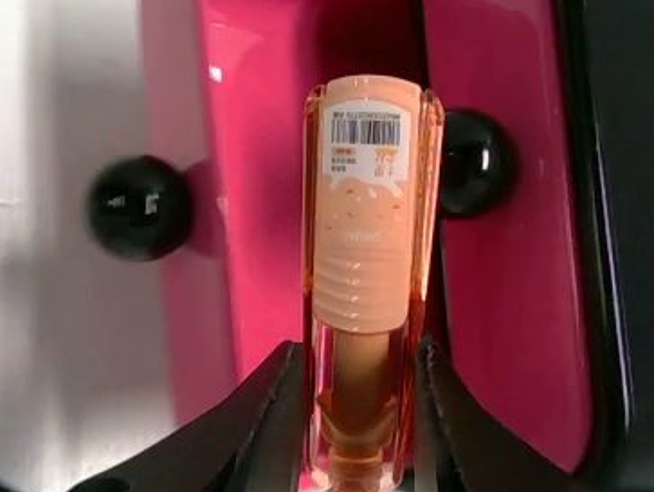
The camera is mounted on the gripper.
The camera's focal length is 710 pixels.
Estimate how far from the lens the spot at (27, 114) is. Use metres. around 0.285 metres
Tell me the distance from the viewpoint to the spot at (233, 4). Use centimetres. around 24.5 centimetres
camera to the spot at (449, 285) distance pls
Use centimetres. around 21.4 centimetres
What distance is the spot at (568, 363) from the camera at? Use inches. around 6.9 inches
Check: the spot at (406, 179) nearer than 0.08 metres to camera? nope
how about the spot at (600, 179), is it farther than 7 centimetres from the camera yep
